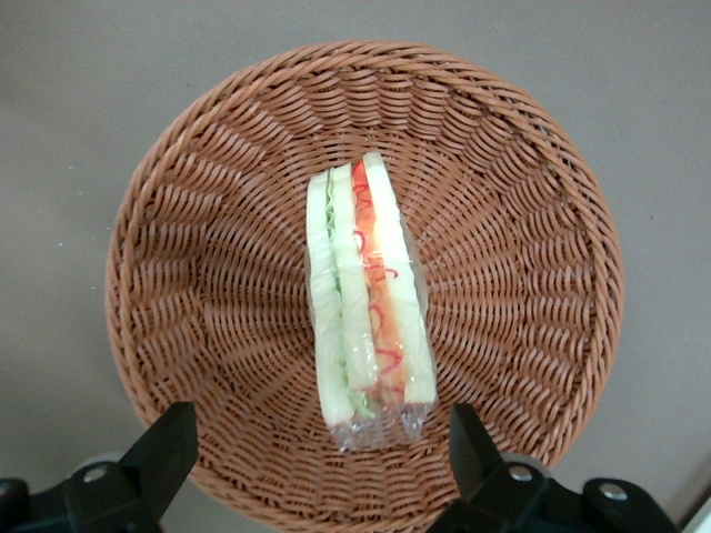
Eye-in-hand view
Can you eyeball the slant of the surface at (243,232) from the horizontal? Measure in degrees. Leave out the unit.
2
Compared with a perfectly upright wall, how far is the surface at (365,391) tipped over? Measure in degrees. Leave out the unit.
73
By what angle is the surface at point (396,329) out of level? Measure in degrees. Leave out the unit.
35
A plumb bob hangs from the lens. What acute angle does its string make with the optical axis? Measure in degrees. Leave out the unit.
7
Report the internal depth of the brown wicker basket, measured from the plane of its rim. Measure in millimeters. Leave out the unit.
45
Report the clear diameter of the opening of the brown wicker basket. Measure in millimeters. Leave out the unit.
271
